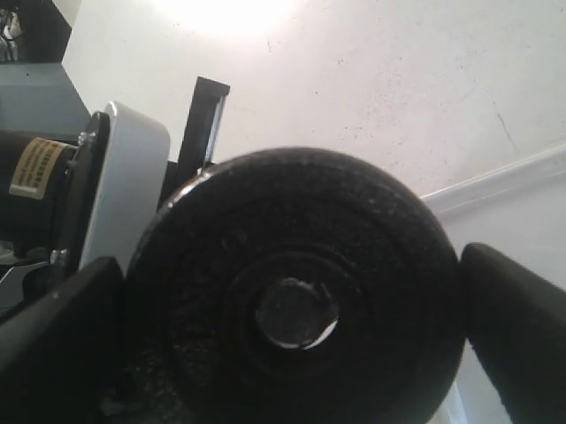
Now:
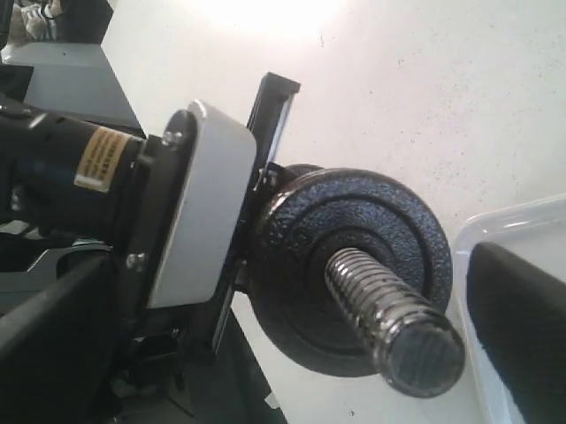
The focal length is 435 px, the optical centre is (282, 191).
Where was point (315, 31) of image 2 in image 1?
[262, 37]
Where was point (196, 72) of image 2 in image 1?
[155, 84]
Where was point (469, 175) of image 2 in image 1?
[406, 163]
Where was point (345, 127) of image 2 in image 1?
[295, 127]
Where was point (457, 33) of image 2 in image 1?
[388, 31]
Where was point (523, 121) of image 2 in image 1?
[450, 109]
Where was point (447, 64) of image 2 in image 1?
[381, 62]
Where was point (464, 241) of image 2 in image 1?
hidden
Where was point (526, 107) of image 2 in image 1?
[451, 96]
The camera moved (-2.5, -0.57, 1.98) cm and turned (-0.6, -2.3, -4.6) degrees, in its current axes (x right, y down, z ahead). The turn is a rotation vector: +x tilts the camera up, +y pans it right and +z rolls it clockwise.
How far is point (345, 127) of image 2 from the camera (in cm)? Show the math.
In image 1: (295, 127)
Lens distortion: small
Without the rotation = (295, 127) rotated by (0.6, 2.3, 4.6) degrees = (318, 124)
Shift in x = 318 - 345 = -27 px
Pixels from centre = 318 - 282 = 36 px
Depth = (focal length * move right - pixels from centre * move ahead) / shift = (435 * (-2.5) - 36 * 1.98) / (-27) = (-1087.5 - 71.28) / (-27) = -1158.78 / (-27) = 42.9 cm
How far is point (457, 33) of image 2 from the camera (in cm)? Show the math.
In image 1: (388, 31)
Lens distortion: small
Without the rotation = (388, 31) rotated by (0.6, 2.3, 4.6) degrees = (420, 34)
Shift in x = 420 - 457 = -37 px
Pixels from centre = 420 - 282 = 138 px
Depth = (focal length * move right - pixels from centre * move ahead) / shift = (435 * (-2.5) - 138 * 1.98) / (-37) = (-1087.5 - 273.24) / (-37) = -1360.74 / (-37) = 36.8 cm
